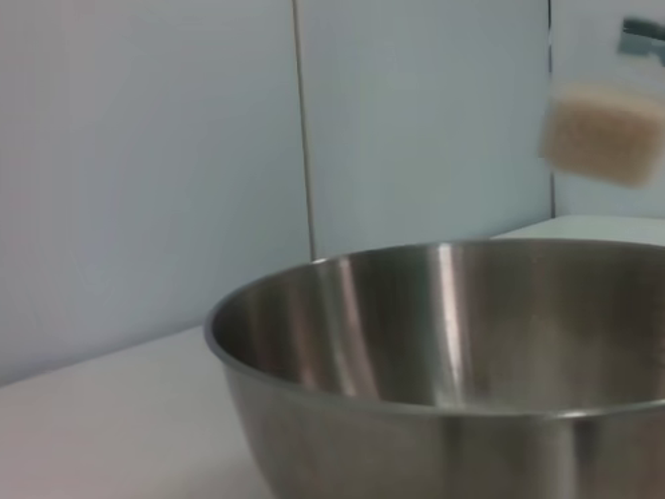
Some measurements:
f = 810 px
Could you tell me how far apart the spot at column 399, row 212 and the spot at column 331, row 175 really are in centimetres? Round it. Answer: 10
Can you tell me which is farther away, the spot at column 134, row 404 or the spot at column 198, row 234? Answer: spot at column 198, row 234
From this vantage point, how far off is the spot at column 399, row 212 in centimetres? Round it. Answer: 78
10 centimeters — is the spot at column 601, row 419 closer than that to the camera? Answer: no
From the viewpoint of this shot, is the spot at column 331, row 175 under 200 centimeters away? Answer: yes
